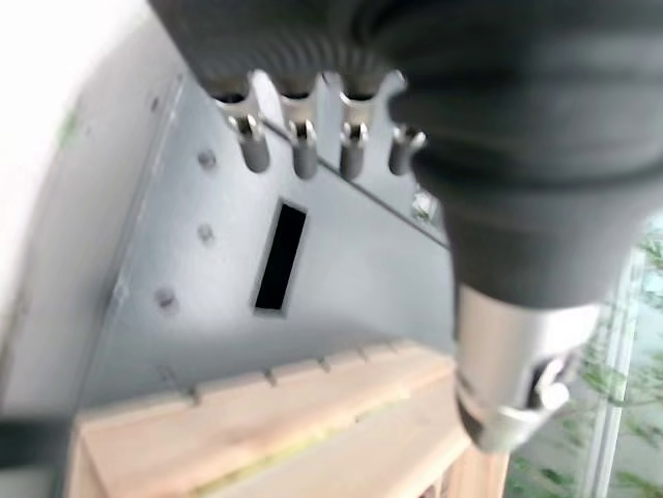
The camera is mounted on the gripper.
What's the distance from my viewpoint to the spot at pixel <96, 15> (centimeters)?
Close to 46.3 cm.
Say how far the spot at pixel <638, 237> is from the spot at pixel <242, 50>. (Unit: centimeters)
Close to 8.8 cm.
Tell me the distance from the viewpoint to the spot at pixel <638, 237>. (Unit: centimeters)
About 5.6 cm from the camera.
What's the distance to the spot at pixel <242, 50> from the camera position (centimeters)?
About 7.4 cm from the camera.
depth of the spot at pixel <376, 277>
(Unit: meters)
It's 0.347 m away.
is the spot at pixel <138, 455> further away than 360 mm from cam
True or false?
False.
